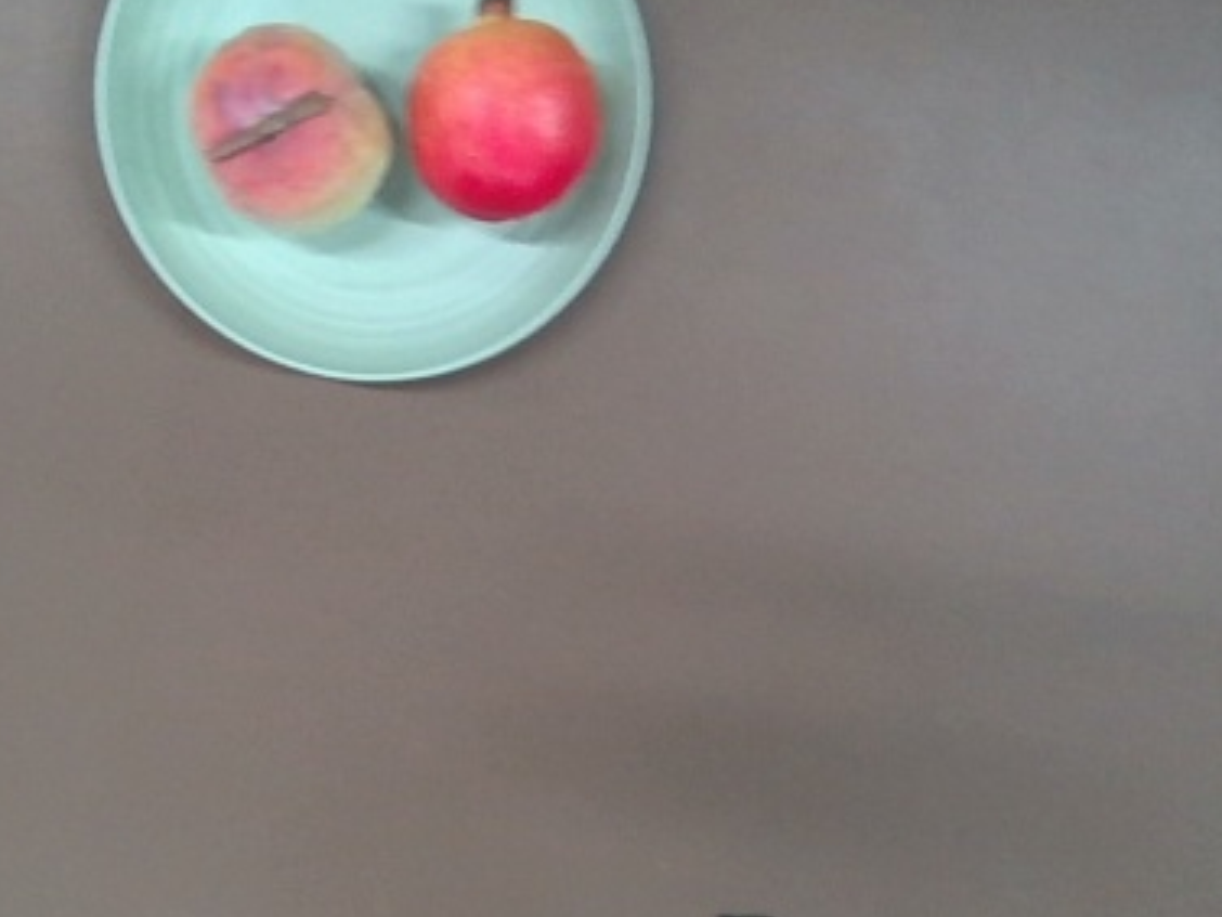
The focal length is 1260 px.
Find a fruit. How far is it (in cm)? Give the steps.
Location: (505, 99)
Endpoints: (430, 190), (573, 47)
Apparent size = sqrt((573 - 430)**2 + (190 - 47)**2) = 202 px
Real size ~ 7.5 cm
Distance from the camera = focal length * real size / apparent size = 1260 * 7.5 / 202 = 46.8 cm
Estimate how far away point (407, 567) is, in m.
0.58
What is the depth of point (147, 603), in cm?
58.0
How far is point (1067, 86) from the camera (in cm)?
54.3
